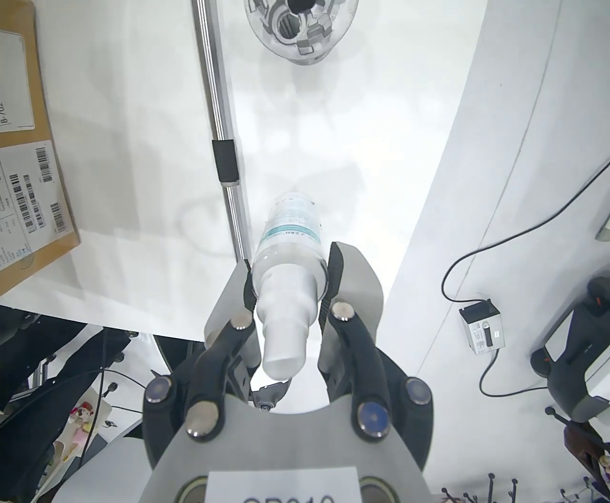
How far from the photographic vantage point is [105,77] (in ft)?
0.60

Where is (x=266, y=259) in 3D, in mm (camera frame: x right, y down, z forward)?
(-14, 6, 104)

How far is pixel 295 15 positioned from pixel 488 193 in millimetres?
889

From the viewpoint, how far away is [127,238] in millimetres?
265

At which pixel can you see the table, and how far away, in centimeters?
(143, 143), 20.8 centimeters

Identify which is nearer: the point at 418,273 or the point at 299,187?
the point at 299,187

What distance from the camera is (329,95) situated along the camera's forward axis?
17.6 centimetres

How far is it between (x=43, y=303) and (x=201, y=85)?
0.43 meters

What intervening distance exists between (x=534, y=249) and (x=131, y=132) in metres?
1.19

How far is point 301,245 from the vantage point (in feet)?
0.35

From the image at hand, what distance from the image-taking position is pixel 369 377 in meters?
0.07

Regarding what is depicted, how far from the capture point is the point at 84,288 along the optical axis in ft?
1.03

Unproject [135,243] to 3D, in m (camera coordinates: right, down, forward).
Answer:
(-0.191, -0.004, 0.267)

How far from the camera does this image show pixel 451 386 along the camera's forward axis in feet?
3.82

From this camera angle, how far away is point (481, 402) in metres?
1.20

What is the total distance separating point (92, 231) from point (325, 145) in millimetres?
285

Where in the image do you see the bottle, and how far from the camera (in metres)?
(290, 236), 0.112 metres

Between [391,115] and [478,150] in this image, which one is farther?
[478,150]
